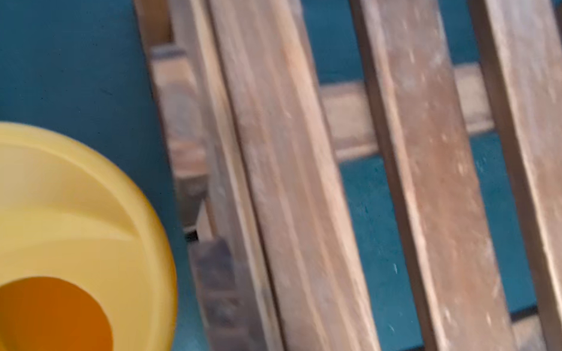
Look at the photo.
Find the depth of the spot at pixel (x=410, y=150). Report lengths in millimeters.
104 mm
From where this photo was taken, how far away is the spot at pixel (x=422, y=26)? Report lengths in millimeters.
108 mm
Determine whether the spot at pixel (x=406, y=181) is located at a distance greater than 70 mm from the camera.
yes
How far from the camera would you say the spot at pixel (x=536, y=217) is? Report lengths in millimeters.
111 mm
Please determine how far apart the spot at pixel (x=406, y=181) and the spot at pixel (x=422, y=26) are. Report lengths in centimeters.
4.0 cm
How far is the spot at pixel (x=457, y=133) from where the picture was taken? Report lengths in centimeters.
10.8 cm
